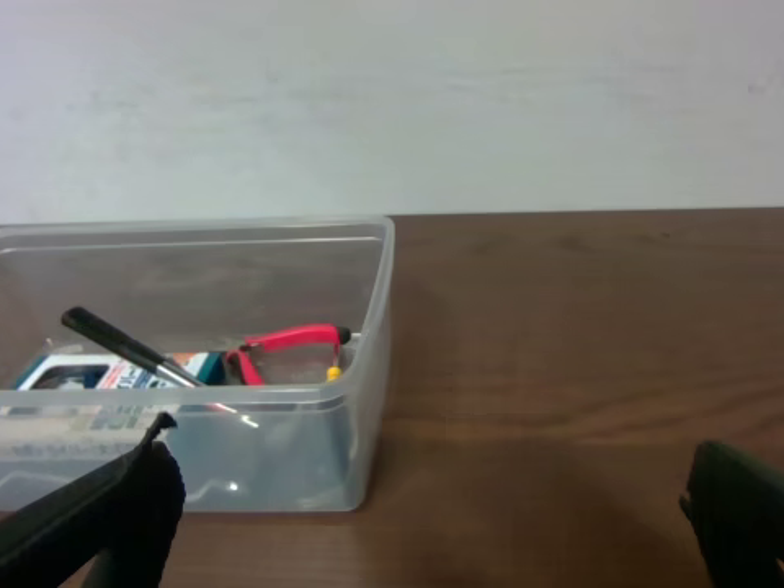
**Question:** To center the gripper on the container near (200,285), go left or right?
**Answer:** left

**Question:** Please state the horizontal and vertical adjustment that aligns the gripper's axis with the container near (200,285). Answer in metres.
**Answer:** 0.180 metres to the left, 0.094 metres down

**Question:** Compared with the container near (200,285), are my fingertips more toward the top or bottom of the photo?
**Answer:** bottom

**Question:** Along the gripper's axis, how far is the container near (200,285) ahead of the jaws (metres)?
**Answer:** ~0.301 metres

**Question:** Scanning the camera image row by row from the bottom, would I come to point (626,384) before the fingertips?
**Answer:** no

